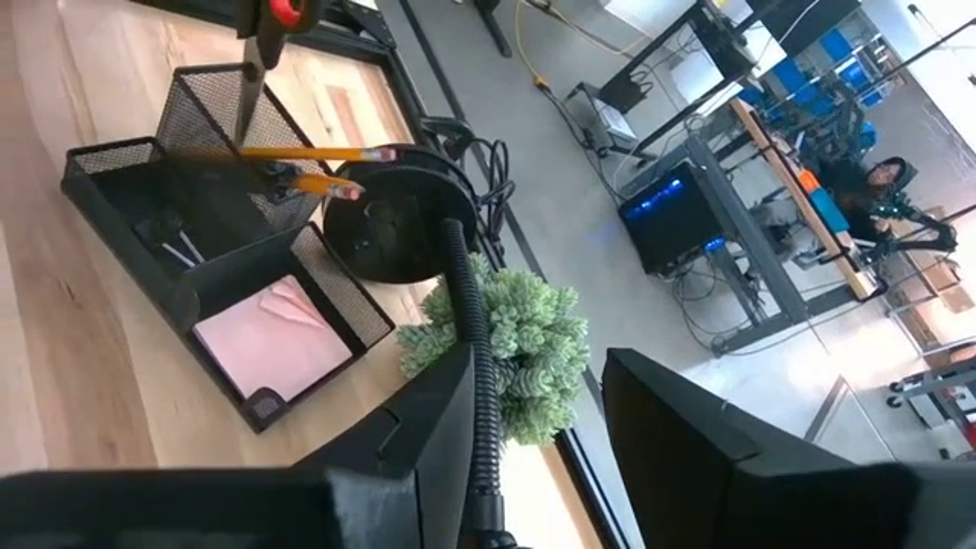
Turn the image a quarter turn counterclockwise. Which of the green plant seen at [511, 343] or the black lamp seen at [407, 231] would then be further left?
Answer:
the black lamp
If the camera image were mistakenly flipped horizontally, would the black lamp seen at [407, 231] appear to the right or left of the gripper?
Answer:
right
Suppose the black lamp seen at [407, 231] was the goal and the gripper had been traveling to the right as the camera sees it. Has it stopped short or overshot?
Answer:
overshot
